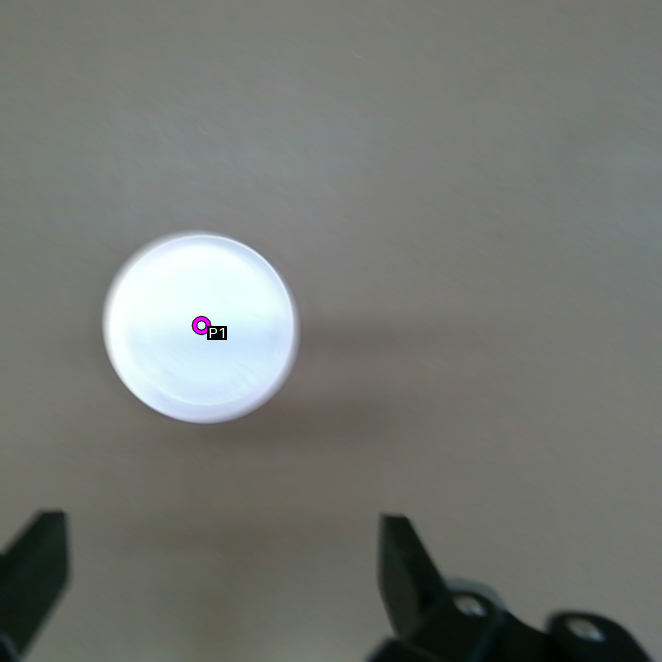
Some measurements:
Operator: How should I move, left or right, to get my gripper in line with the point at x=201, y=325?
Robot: left
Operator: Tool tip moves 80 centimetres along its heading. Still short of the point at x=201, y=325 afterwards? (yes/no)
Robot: no
